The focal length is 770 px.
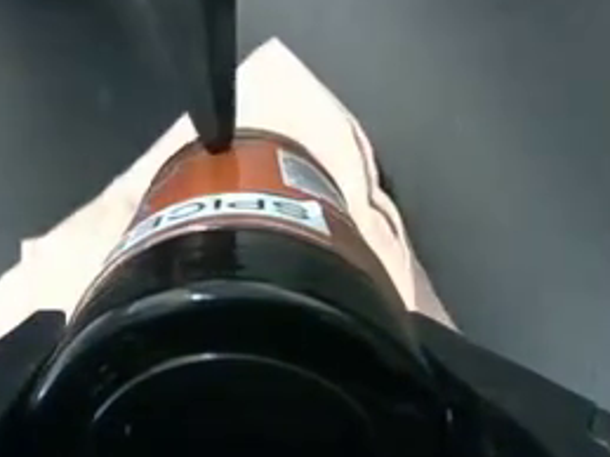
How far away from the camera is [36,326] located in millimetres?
95

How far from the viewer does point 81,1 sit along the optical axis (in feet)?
1.372

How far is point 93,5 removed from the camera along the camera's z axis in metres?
0.413

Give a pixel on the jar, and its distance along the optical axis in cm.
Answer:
(250, 286), 6.9 cm

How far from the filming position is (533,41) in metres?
0.318

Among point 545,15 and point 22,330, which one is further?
point 545,15

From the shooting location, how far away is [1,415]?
7.1cm

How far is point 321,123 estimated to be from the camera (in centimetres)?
32.4

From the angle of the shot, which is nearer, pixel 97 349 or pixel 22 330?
pixel 97 349

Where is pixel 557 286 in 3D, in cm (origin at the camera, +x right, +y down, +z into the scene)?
(8.3, 1.9, 27.8)

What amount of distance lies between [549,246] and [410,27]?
0.114 metres

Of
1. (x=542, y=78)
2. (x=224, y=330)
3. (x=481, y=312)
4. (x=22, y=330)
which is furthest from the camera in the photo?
(x=542, y=78)

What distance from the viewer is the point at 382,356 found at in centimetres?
7.0

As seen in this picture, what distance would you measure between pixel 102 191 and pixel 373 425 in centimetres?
30.8

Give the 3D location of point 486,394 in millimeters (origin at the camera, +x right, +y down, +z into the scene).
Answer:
(18, 17, 83)

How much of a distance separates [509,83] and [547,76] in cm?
1.3

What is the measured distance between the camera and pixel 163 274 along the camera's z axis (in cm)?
7.4

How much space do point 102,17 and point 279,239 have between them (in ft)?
1.187
